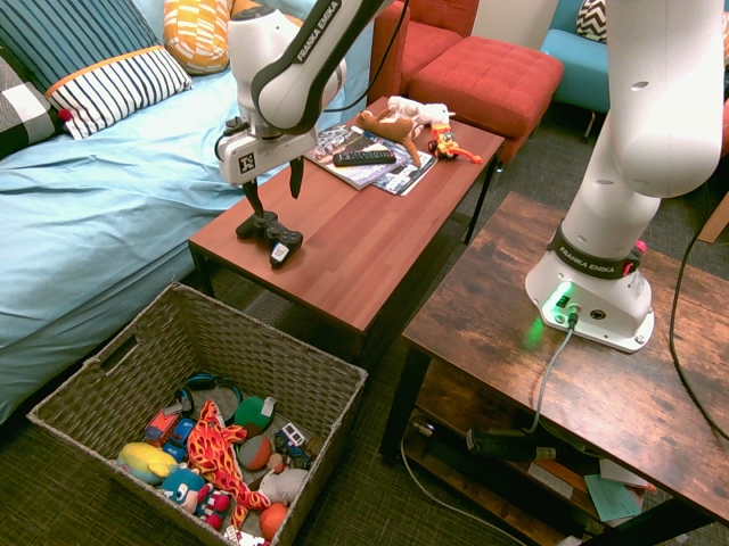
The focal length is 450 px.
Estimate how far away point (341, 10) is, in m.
0.519
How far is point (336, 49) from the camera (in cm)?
54.5
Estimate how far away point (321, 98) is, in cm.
59.6
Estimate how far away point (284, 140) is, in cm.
79.5
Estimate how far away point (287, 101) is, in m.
0.587
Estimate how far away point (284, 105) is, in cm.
59.0
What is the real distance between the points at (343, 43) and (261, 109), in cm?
14.4
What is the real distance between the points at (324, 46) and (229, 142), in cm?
25.5
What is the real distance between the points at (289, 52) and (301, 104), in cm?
6.2
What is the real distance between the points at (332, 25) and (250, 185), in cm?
34.6
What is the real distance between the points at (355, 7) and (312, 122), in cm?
15.4
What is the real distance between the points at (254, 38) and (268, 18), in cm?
3.2
